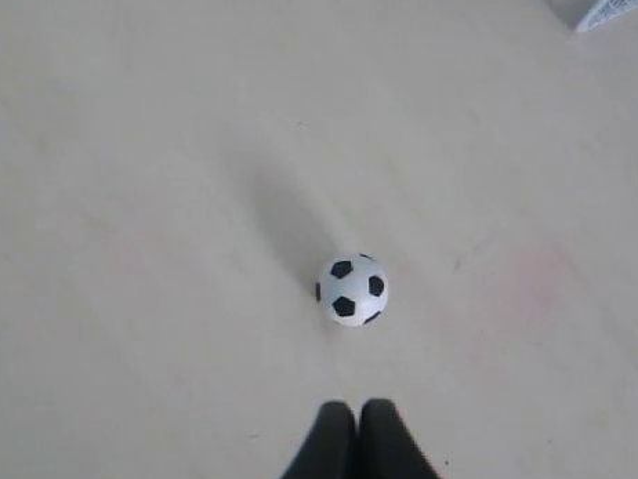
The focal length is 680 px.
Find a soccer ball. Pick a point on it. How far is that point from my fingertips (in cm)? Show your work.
Where the fingertips would meet: pixel (361, 451), depth ≈ 12.0 cm
Soccer ball: pixel (352, 286), depth ≈ 31.2 cm
Forward = object depth − fingertip depth = 31.2 − 12.0 = 19.2 cm
Right of the fingertips ≈ -0.5 cm
Down from the fingertips ≈ -2.4 cm
Distance = √(forward² + right² + down²) = √(19.2² + (-0.5)² + (-2.4)²) = 19.4 cm
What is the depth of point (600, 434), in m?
0.36
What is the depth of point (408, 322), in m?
0.35
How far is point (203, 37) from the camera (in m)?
0.38
